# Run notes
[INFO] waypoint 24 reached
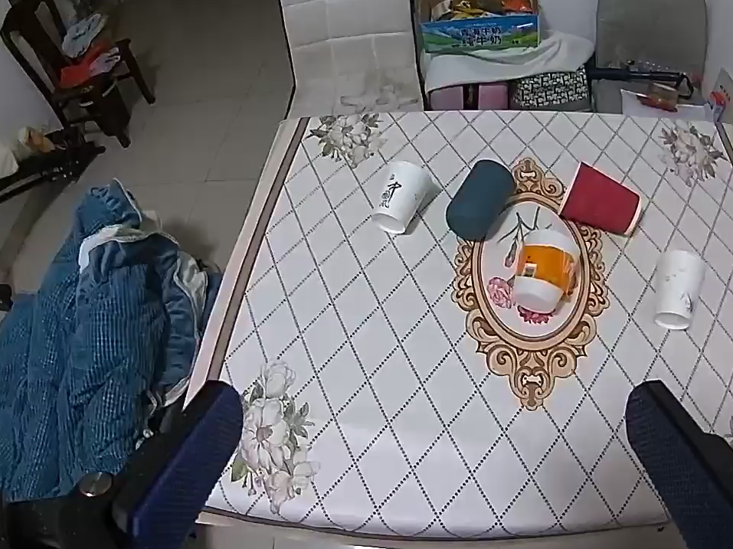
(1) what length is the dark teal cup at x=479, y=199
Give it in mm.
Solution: About 125 mm
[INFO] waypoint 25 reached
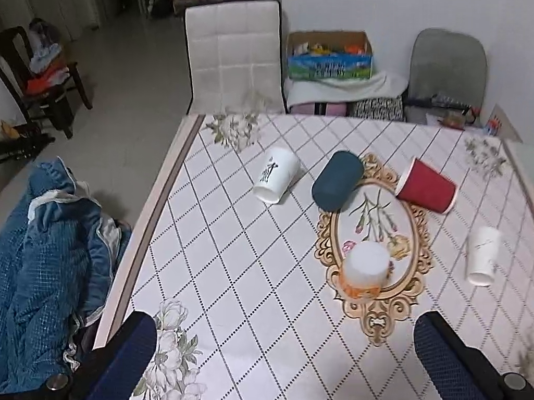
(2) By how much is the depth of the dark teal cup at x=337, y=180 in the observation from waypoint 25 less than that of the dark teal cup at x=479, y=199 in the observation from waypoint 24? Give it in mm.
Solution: 89 mm
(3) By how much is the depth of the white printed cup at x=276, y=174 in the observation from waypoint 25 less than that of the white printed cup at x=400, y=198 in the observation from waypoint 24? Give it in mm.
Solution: 91 mm
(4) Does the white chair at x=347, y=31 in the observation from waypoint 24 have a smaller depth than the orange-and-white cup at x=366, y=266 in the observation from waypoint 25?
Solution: Nope
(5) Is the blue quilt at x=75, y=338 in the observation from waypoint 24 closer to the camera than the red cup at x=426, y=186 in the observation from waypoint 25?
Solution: Nope
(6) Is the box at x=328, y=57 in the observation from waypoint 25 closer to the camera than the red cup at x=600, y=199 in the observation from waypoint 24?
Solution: Nope
